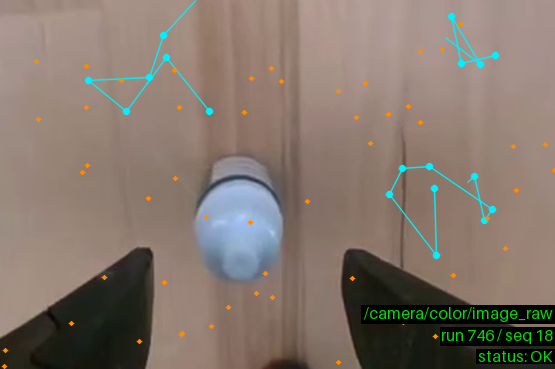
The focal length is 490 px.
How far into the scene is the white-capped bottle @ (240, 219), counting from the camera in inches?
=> Approximately 3.4 inches.
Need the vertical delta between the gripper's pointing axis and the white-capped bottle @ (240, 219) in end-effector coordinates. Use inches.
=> Up by 0.9 inches.
